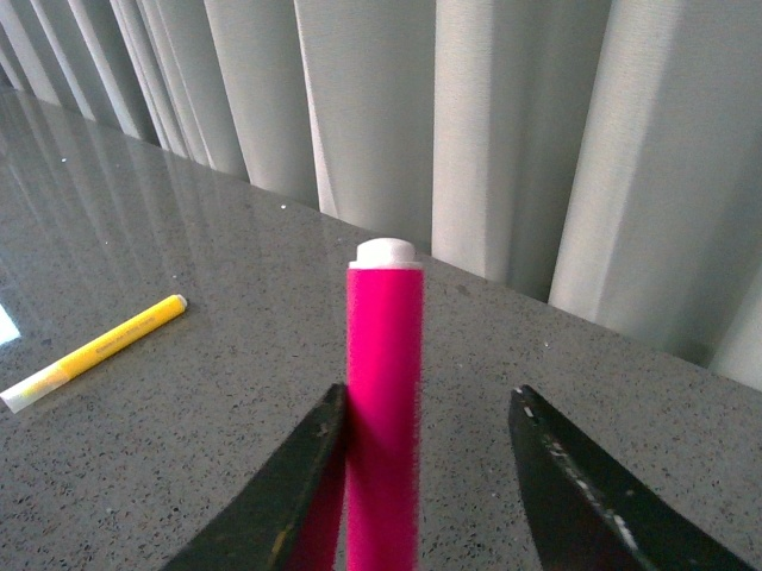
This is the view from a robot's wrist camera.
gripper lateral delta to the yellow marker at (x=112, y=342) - 0.207 meters to the left
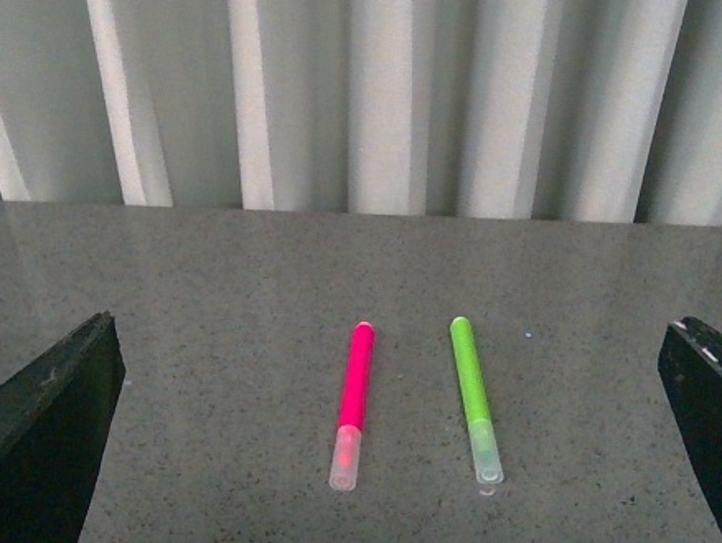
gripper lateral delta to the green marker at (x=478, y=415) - 0.086 meters to the right
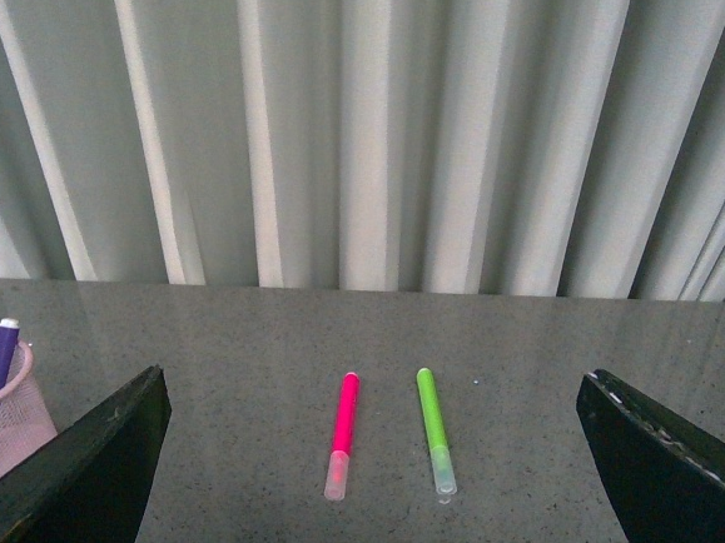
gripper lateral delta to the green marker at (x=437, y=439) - 0.085 meters to the right
